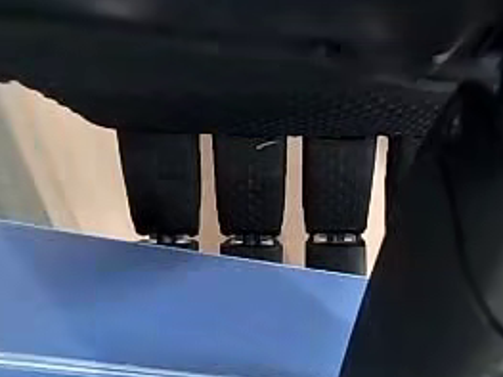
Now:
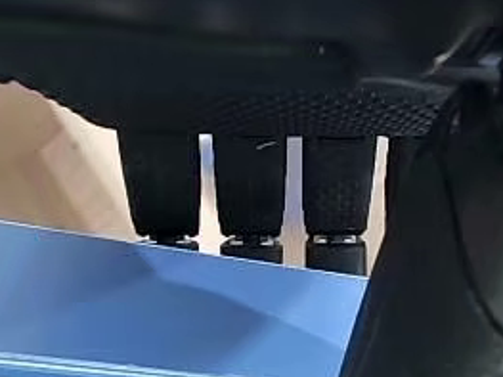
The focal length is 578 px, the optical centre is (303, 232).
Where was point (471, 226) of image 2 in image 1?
on the gripper
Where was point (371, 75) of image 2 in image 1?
on the gripper
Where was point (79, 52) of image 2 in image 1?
on the gripper
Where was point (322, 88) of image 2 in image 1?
on the gripper
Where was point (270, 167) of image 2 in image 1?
on the gripper
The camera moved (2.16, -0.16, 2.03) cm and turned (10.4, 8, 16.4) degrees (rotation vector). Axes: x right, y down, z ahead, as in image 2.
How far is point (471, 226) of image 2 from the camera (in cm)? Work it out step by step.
In image 1: it moves with the camera, so can't triangulate
Depth: about 5.7 cm
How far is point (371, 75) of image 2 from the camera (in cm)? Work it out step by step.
In image 1: it moves with the camera, so can't triangulate
Depth: about 6.4 cm
